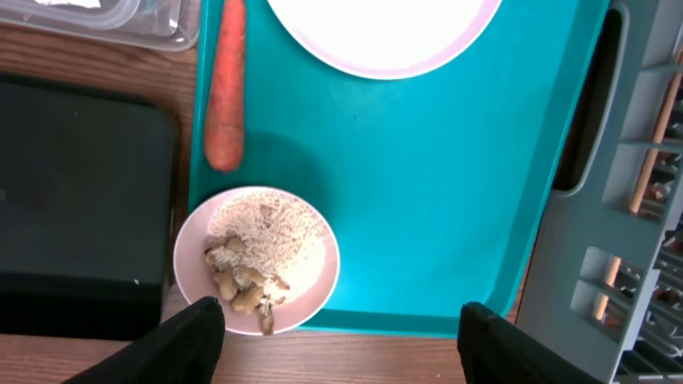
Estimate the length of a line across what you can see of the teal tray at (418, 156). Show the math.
Actual span ≈ 30.5 cm
Edge pixels: (190, 168), (554, 168)
Apparent span = 554 − 190 = 364 px
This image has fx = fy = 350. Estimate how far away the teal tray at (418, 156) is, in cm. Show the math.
Depth = focal length × actual span ÷ apparent span = 350 × 30.5 ÷ 364 = 29.3 cm
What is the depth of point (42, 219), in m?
0.270
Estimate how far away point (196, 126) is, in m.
0.255
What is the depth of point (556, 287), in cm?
30.9
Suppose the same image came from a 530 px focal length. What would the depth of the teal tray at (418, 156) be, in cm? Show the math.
Depth = focal length × actual span ÷ apparent span = 530 × 30.5 ÷ 364 = 44.4 cm
